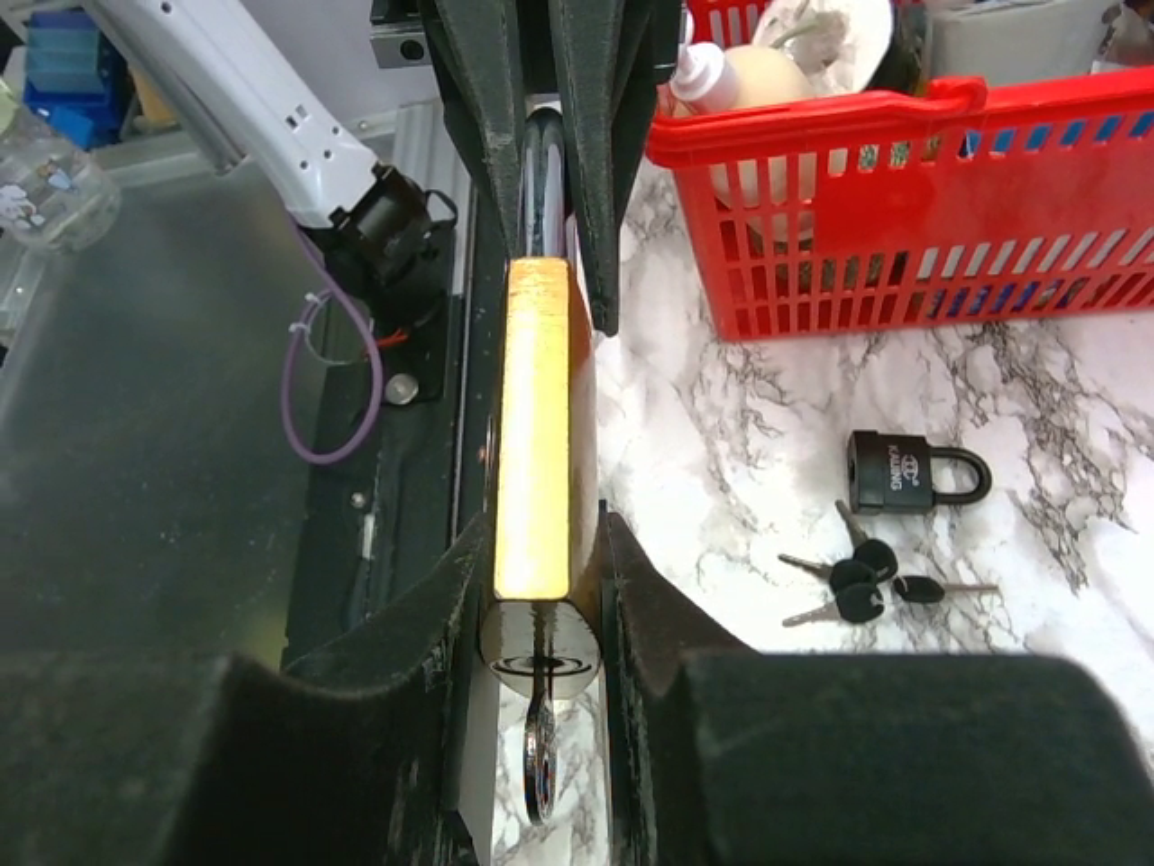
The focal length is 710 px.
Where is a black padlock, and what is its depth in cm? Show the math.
Pixel: (891, 477)
Edges: (848, 472), (990, 472)
Size in the image = 990 - 848 = 142 px
True size ~ 9.4 cm
Depth = focal length * true size / size in the image = 710 * 9.4 / 142 = 47.0 cm
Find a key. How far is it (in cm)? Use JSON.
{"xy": [859, 605], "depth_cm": 44.5}
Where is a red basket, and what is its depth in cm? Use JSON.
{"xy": [963, 202], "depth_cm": 39.5}
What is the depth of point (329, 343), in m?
0.653
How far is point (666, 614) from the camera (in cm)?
9.2
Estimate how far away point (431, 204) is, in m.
0.685
